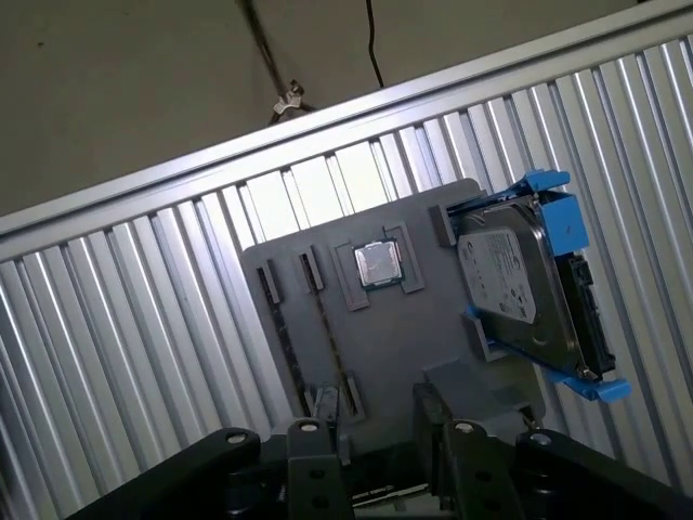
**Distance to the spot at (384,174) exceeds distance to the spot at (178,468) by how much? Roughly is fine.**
0.27 m

